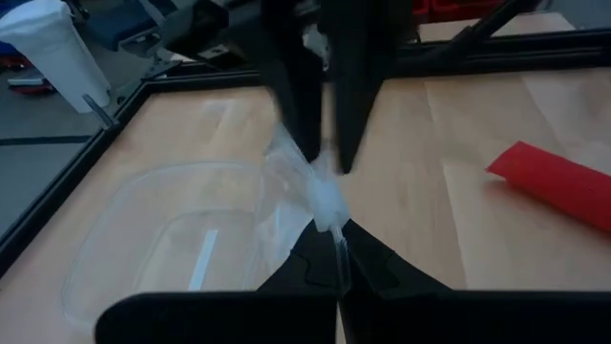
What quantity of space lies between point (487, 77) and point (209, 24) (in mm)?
420

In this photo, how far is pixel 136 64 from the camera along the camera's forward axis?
7.985 feet

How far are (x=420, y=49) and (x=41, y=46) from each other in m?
2.185

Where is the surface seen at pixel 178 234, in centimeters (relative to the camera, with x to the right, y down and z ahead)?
(-14.1, 6.5, 33.5)

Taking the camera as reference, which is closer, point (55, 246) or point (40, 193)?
point (55, 246)

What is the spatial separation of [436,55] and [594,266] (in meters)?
0.322

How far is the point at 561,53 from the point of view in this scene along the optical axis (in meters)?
0.426

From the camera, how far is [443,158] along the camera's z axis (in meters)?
0.352

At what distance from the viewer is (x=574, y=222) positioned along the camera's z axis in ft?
0.910

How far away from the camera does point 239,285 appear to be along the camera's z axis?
285 mm

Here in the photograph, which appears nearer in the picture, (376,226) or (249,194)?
(376,226)

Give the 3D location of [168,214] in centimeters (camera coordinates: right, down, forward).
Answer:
(-16.1, 4.6, 35.7)

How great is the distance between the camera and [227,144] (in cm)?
42.7

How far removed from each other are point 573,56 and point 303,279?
1.779 feet

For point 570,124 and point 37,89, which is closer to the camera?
point 570,124

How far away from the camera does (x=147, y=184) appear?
39.7cm

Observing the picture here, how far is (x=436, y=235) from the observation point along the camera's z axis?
0.289 m

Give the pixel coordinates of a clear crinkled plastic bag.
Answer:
(285, 191)
